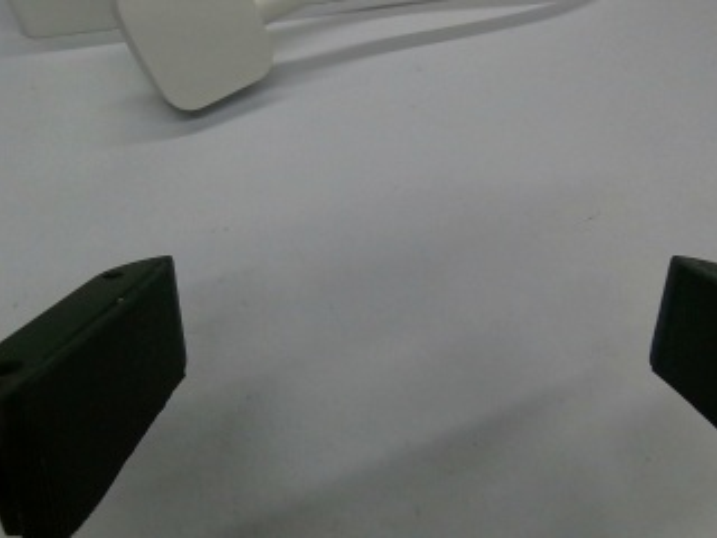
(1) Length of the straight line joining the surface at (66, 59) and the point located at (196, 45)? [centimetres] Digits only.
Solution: 5.5
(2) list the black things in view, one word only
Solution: gripper
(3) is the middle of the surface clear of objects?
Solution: Yes, nothing is sitting in the middle of it.
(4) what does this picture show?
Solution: Two dark gripper jaws over a plain pale surface, with a white flat-faced, round-cornered object and part of another pale item near the top left.
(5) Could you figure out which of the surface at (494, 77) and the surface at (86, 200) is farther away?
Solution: surface at (494, 77)
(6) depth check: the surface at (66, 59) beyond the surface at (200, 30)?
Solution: Yes
